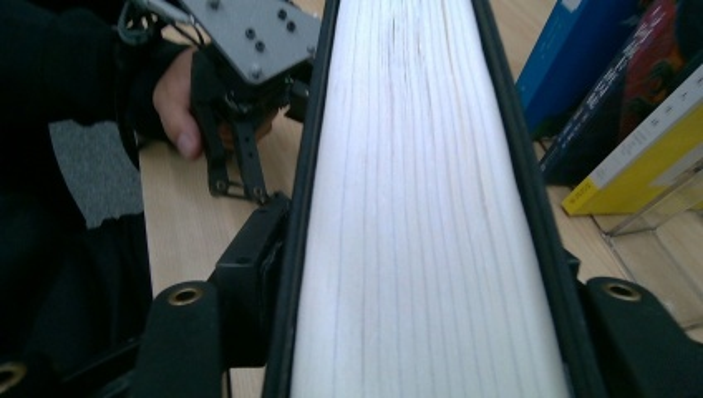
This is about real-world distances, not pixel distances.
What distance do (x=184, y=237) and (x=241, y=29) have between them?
17.4 centimetres

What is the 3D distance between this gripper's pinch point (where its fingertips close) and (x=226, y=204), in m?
0.22

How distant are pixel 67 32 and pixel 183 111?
0.13m

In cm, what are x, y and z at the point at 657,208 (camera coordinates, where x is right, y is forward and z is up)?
(22.2, 26.0, -0.7)

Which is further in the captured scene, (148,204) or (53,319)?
(148,204)

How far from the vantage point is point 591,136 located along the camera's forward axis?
0.28 meters

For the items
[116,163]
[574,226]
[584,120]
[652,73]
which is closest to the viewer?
[652,73]

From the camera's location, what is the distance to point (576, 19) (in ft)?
0.84

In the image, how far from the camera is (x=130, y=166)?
1104 millimetres

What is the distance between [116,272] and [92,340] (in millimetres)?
64

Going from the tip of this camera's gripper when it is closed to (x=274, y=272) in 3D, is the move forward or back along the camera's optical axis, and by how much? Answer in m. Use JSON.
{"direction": "back", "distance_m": 0.033}

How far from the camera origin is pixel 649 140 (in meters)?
0.23

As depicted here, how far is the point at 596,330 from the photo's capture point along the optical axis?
6.3 centimetres

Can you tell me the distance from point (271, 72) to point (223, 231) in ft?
0.50

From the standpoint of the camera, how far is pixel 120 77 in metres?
0.26

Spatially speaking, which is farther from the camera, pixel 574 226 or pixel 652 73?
pixel 574 226

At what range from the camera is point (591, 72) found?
0.29m

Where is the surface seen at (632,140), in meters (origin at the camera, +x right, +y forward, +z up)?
(0.186, 0.237, 0.039)

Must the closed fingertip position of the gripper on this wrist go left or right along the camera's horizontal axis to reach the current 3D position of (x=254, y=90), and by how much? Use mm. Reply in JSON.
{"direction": "left", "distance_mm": 64}

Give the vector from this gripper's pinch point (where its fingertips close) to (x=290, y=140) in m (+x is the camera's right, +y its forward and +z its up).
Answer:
(-0.065, 0.228, 0.062)

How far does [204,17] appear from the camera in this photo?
0.531ft

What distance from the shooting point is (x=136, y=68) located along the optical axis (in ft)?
0.85

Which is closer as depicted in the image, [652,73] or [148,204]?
[652,73]

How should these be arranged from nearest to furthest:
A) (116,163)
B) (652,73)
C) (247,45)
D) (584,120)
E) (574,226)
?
1. (247,45)
2. (652,73)
3. (584,120)
4. (574,226)
5. (116,163)

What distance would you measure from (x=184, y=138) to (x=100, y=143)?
116.8 cm

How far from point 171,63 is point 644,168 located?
1.115 ft

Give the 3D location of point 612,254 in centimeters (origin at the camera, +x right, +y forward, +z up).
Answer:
(21.2, 29.0, -4.5)
